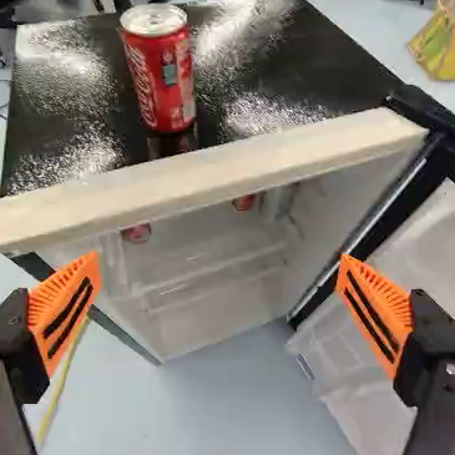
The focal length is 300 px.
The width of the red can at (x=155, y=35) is 56 millimeters.
